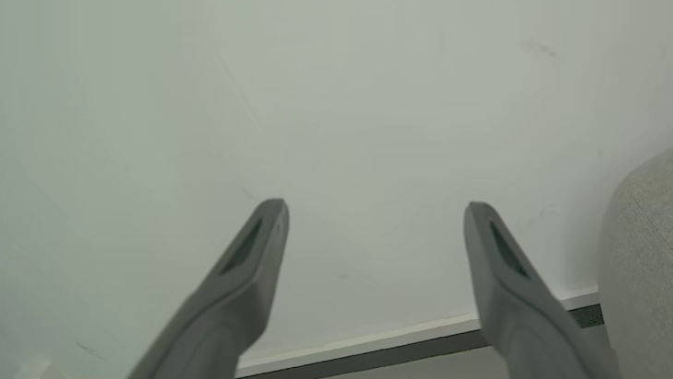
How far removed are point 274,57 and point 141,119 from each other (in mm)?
212

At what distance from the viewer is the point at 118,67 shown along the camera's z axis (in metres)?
0.602

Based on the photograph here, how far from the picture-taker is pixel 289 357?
0.786 m

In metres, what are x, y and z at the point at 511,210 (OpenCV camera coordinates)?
(0.237, 0.029, 0.590)

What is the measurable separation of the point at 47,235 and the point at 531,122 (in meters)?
0.758

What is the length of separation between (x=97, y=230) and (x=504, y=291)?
2.527ft

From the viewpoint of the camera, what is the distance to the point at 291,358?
78.3 cm

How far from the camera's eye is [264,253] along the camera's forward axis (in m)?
0.092

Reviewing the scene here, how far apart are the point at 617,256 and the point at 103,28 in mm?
636

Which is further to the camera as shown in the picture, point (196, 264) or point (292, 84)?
point (196, 264)

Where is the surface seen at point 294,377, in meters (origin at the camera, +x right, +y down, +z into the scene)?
(-0.075, 0.336, 0.811)

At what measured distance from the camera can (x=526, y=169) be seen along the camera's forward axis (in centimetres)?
56.0

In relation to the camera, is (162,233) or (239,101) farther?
(162,233)

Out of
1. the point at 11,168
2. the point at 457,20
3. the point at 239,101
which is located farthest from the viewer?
the point at 11,168

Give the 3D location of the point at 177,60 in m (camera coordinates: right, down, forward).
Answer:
(-0.198, -0.162, 0.581)

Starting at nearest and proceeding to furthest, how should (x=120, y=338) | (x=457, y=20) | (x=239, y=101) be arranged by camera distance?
(x=457, y=20) < (x=239, y=101) < (x=120, y=338)

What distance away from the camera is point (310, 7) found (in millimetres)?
521

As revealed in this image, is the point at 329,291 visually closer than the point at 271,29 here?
No

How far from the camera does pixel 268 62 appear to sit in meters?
0.561

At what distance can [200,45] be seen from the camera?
0.568m

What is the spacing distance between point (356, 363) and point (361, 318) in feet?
0.324

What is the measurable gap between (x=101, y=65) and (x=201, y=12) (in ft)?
0.532

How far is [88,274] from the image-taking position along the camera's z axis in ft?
2.583
